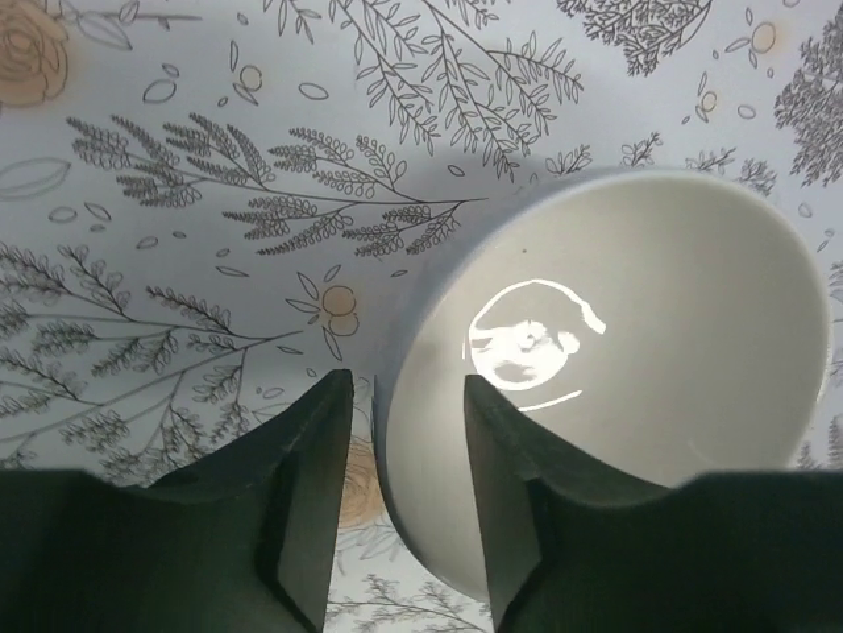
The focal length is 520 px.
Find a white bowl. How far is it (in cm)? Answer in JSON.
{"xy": [646, 310], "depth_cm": 15.9}
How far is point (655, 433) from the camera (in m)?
0.166
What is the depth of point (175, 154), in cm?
13.9
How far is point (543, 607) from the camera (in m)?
0.068
